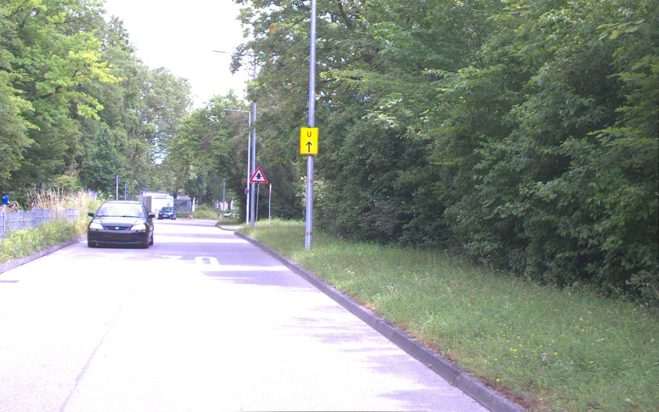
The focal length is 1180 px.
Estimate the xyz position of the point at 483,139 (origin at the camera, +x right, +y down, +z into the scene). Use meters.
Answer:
(2.46, -0.97, 18.52)

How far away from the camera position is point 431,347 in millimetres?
10871

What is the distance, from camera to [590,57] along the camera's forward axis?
47.9 feet

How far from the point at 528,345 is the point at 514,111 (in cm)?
866

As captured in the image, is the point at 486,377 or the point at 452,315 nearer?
the point at 486,377

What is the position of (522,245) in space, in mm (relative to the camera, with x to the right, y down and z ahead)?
(3123, 704, 18856)

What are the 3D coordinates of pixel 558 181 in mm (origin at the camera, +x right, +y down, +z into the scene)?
(3186, -276, 16173)

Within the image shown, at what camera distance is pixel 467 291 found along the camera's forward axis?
1424 cm

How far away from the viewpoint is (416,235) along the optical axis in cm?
2642

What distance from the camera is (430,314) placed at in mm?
12534

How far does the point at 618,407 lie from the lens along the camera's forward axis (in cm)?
711

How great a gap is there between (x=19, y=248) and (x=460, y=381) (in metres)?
16.3

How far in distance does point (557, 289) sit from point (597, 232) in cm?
97

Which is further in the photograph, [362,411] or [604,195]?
[604,195]

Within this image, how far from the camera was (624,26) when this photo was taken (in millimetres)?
13396

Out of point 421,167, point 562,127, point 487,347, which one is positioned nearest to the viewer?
point 487,347

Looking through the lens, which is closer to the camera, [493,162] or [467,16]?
[493,162]

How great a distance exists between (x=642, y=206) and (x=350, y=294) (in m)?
5.06

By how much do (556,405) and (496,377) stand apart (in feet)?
3.53

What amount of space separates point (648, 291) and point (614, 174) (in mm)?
1429

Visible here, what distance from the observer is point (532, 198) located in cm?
1719

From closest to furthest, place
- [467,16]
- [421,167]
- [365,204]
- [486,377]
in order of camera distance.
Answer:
[486,377] < [467,16] < [421,167] < [365,204]

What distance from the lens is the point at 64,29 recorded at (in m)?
67.8
